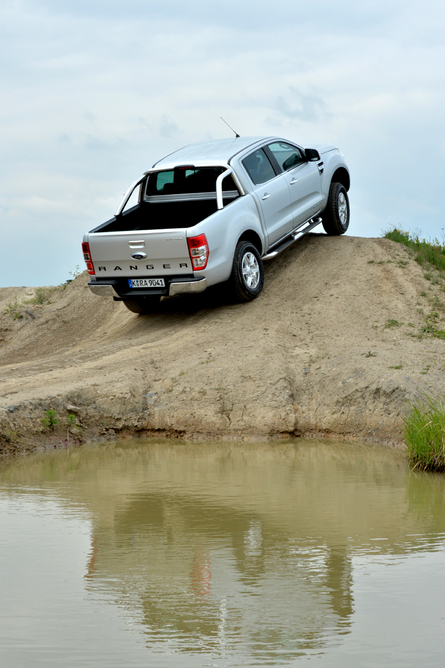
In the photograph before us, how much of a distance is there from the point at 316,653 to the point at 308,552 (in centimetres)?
149

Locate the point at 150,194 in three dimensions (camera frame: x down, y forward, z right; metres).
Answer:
(-2.41, 12.49, -1.23)

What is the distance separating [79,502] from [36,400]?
298cm

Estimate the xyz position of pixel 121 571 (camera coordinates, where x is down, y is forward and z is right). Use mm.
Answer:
(1586, 4832, -676)

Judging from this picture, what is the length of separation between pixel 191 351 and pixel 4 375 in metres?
3.01

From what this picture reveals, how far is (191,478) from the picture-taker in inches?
293

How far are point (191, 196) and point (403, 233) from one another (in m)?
5.86

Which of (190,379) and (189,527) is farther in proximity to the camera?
(190,379)

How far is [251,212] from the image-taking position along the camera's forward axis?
11.8 metres

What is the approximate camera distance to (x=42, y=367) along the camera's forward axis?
1142 centimetres

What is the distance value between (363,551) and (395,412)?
410cm

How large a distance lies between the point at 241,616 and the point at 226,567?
31.7 inches

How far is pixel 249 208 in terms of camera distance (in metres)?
11.7

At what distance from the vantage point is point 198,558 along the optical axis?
5012 millimetres

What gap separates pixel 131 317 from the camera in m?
13.8

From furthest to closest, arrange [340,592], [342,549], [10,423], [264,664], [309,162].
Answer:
[309,162]
[10,423]
[342,549]
[340,592]
[264,664]

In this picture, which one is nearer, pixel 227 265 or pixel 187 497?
pixel 187 497

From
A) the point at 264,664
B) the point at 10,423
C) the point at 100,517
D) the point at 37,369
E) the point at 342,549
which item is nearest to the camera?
the point at 264,664

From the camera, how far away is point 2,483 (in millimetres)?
7461

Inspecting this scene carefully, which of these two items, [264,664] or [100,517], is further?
[100,517]

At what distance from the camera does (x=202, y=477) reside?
24.6 feet

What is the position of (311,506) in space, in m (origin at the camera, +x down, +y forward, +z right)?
(1.50, 6.29, 0.78)

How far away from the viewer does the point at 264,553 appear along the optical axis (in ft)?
16.6
